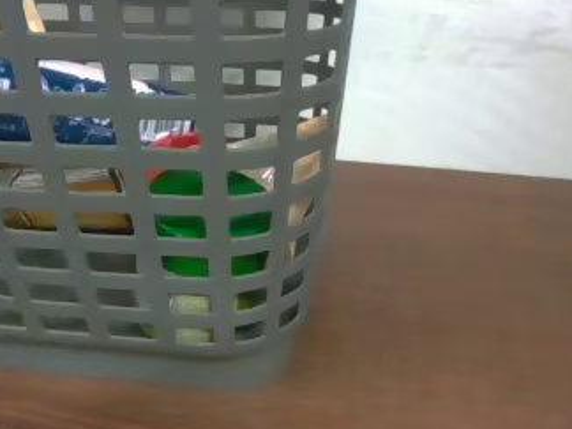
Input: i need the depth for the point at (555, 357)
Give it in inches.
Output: About 13.8in.
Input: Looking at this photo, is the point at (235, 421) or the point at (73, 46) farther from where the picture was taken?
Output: The point at (235, 421).
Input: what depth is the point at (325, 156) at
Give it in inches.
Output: About 10.5in.
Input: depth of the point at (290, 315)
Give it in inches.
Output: About 12.9in.
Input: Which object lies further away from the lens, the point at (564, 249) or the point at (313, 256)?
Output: The point at (564, 249).
